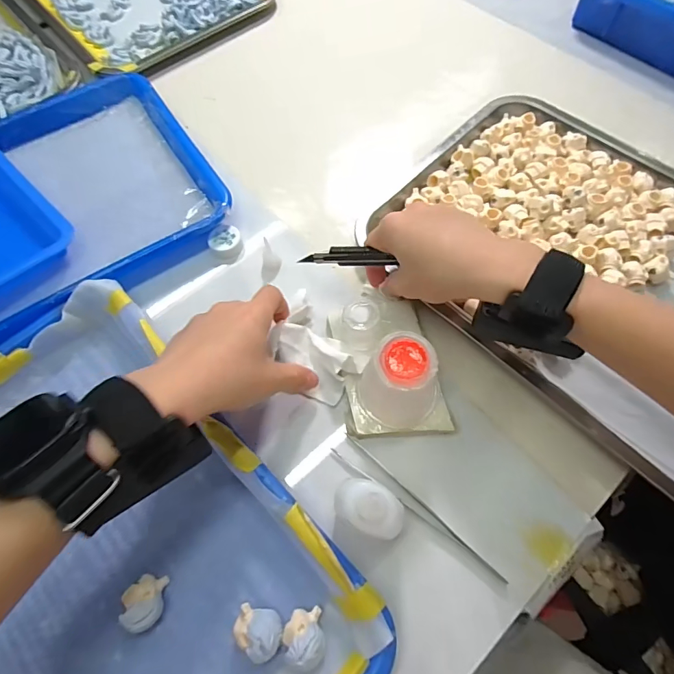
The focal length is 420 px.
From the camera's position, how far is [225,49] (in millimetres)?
486

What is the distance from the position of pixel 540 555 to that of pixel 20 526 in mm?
286

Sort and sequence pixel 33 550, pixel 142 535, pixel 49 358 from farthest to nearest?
pixel 49 358 > pixel 142 535 > pixel 33 550

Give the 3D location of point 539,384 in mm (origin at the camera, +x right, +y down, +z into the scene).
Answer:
(146, 32, 306)

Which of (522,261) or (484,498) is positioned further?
(484,498)

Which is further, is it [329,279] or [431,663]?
[329,279]

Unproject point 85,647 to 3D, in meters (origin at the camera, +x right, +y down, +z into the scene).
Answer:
(-0.150, 0.183, 0.266)

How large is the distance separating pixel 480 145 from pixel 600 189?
0.12 meters

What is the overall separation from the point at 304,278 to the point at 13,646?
0.30m

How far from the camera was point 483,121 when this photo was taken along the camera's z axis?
1.348ft

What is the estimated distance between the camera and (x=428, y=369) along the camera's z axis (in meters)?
0.26

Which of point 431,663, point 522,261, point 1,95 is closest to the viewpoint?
point 522,261

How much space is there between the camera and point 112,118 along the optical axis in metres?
0.44

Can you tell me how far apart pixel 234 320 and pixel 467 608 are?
22.8 cm

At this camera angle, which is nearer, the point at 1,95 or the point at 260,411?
the point at 260,411

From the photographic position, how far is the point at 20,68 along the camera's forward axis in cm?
46.7

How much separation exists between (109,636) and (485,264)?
12.39 inches

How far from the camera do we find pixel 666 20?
0.41 m

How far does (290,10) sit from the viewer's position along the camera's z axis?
517mm

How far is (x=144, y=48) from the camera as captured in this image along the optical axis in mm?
490

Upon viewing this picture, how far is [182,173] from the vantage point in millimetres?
409

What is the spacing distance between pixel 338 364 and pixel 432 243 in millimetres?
108

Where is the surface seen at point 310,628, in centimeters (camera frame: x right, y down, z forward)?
(-1.5, 16.4, 25.4)
